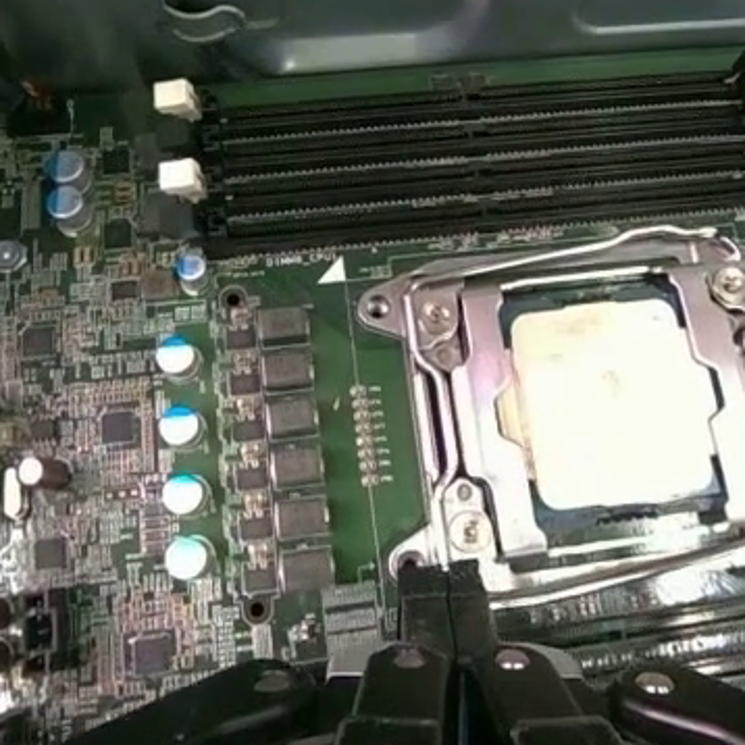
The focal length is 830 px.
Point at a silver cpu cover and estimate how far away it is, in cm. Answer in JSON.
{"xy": [598, 379], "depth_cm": 17.9}
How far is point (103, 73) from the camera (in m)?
0.197
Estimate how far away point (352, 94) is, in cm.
20.5
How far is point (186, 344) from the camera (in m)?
0.174
